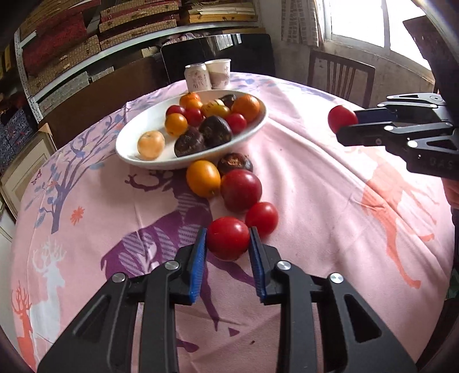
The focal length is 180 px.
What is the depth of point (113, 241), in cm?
16.1
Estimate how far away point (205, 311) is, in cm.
11.3
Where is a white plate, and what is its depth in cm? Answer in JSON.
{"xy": [150, 119], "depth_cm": 31.6}
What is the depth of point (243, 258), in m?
0.141
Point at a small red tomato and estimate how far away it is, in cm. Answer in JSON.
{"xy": [228, 236], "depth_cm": 10.5}
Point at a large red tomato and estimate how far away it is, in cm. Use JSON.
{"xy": [262, 215], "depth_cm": 14.2}
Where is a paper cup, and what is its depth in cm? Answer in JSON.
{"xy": [217, 67], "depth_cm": 38.8}
